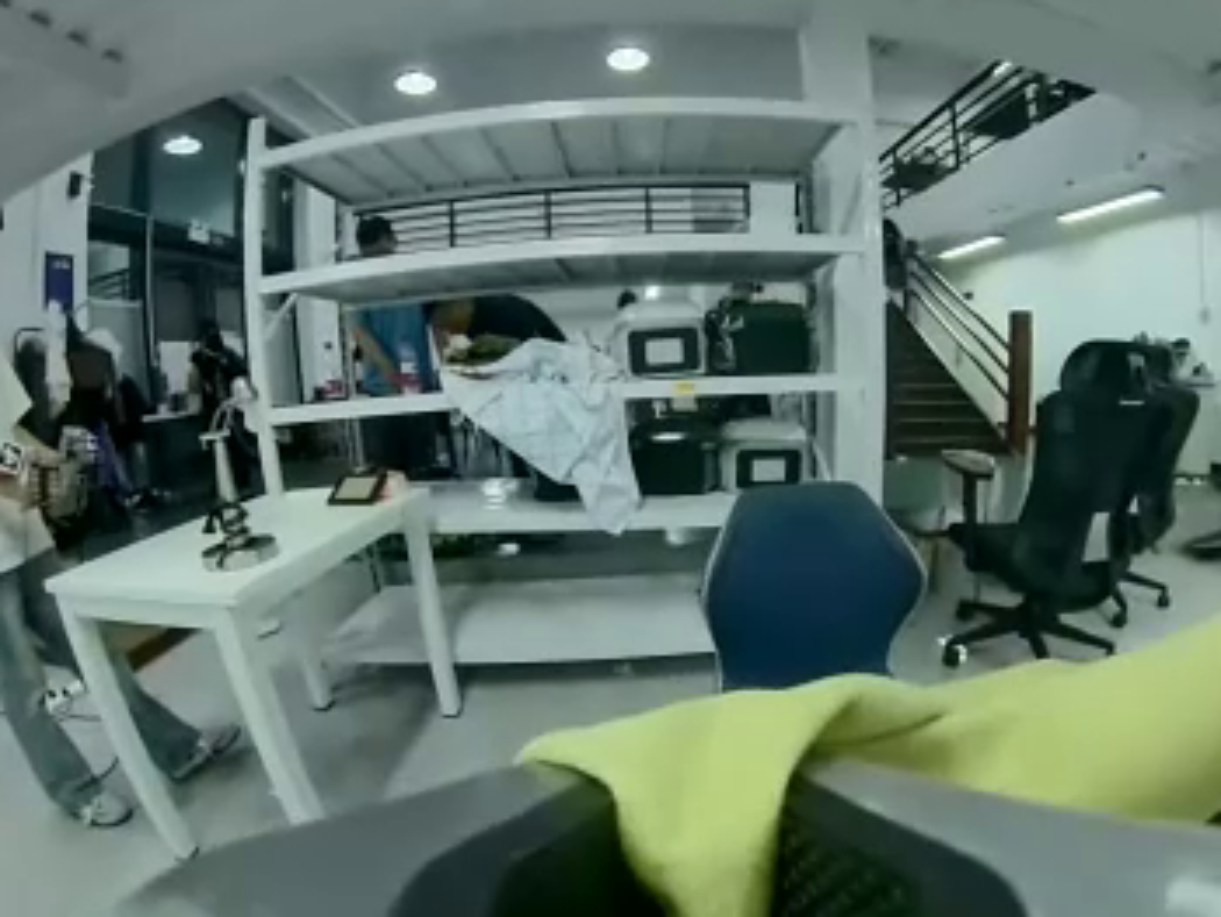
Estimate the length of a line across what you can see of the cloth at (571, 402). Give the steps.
Actual span ~ 35.9 cm
Edge pixels: (527, 458), (606, 361)
Apparent span = sqrt((606 - 527)**2 + (458 - 361)**2) = 125 px
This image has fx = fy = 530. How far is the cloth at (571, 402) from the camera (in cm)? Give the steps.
Distance = focal length * actual span / apparent span = 530 * 35.9 / 125 = 152.2 cm
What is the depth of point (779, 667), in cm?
98.3
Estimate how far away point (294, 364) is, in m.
5.991
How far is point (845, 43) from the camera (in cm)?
171.5
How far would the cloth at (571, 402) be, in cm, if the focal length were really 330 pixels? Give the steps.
Distance = focal length * actual span / apparent span = 330 * 35.9 / 125 = 94.8 cm
